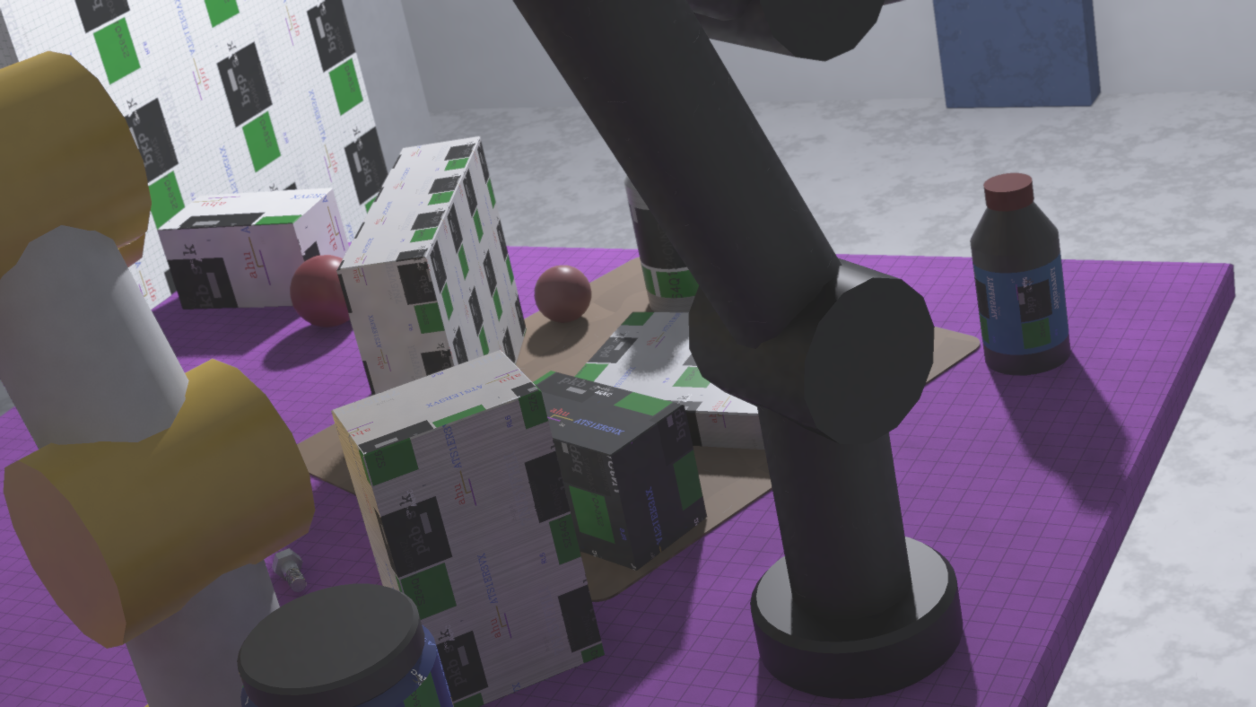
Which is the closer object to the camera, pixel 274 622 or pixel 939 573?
pixel 274 622

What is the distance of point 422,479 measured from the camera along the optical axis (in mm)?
954

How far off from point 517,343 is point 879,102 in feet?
8.62

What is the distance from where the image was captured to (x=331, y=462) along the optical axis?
4.253ft

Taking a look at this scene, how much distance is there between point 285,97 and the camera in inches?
107.54

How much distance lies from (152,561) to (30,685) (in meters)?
0.30

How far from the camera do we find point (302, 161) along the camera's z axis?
9.093 feet

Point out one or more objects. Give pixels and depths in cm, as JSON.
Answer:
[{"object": "box", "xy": [623, 467], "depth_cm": 107.5}, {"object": "bottle", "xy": [1019, 281], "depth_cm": 119.2}]

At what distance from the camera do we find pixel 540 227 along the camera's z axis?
3.65m

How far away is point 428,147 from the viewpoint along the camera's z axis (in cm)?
135.9

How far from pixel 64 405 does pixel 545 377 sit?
14.03 inches

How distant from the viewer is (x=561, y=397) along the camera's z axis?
114.3cm

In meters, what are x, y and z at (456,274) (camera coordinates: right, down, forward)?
(-0.111, -0.051, 1.242)

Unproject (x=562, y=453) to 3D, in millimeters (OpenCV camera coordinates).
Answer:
(-38, 57, 1098)

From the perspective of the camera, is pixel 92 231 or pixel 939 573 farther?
pixel 939 573

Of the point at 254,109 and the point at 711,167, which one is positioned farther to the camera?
the point at 254,109

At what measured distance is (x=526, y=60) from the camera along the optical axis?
4.26m

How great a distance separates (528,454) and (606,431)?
0.414ft
